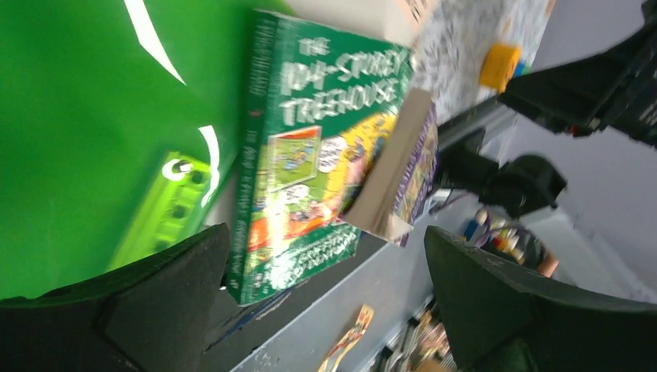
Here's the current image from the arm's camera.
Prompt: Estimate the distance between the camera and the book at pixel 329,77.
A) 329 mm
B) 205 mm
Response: B

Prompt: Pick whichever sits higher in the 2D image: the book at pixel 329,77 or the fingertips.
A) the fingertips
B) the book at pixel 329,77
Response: B

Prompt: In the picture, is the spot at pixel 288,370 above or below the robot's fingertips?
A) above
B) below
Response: B

